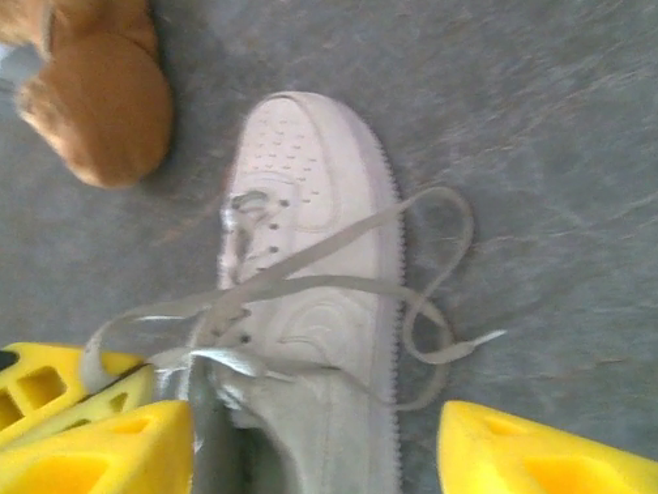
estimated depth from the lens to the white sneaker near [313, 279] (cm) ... 26.5
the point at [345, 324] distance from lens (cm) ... 26.0
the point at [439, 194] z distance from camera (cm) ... 29.5
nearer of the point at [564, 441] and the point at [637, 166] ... point at [564, 441]
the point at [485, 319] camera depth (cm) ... 27.2
